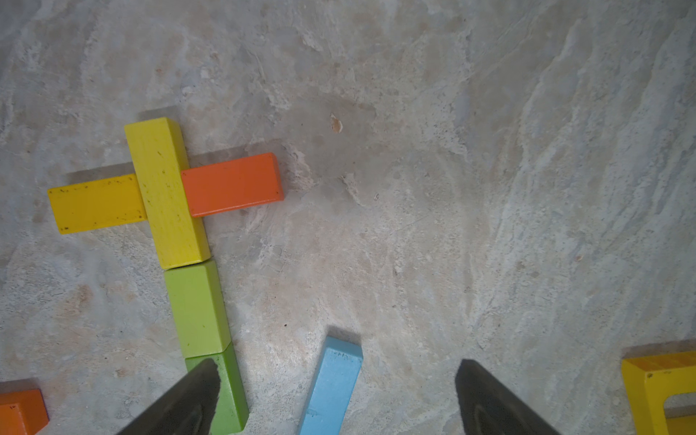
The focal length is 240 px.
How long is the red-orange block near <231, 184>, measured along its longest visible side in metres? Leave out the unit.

0.064

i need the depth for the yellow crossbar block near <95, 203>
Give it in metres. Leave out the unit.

0.163

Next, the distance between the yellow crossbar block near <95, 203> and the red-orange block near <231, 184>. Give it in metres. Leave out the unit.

0.092

